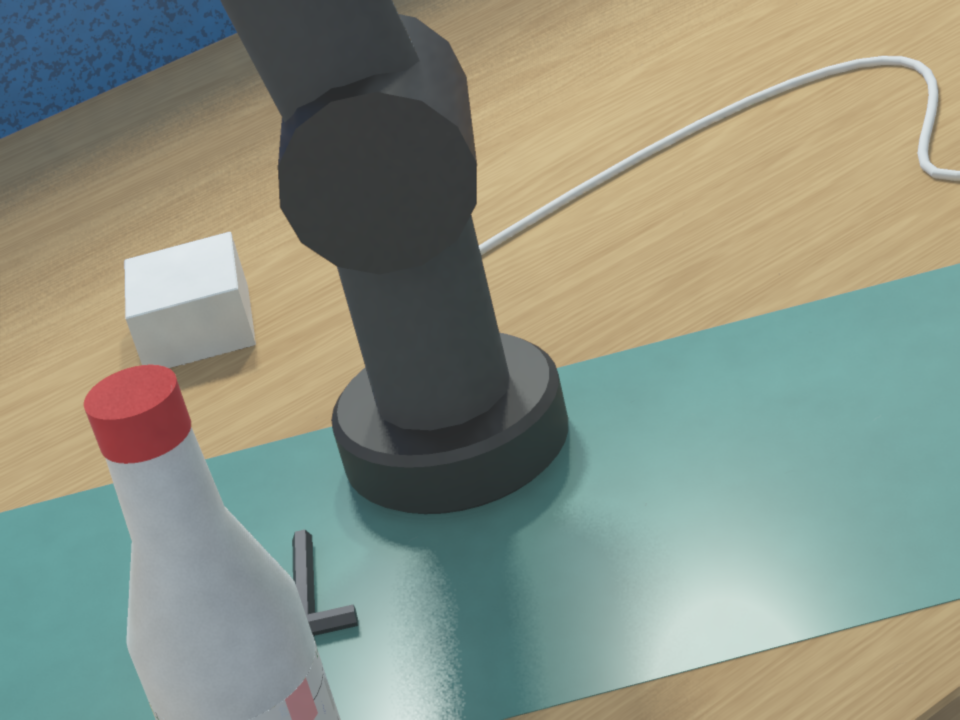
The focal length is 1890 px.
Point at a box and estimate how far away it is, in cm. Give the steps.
Pixel: (188, 302)
Edge pixels: (126, 319), (247, 287)
Size in pixels = √((247 − 126)² + (319 − 287)²) = 125 px
Actual size ≈ 7.2 cm
Distance from the camera = focal length × actual size ÷ size in pixels = 1890 × 7.2 ÷ 125 = 108.9 cm
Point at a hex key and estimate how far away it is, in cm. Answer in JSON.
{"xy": [307, 592], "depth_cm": 85.4}
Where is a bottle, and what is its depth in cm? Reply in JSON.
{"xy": [199, 572], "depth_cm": 60.9}
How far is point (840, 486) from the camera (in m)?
0.852
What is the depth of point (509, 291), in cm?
106.1
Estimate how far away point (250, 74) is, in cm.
140.8
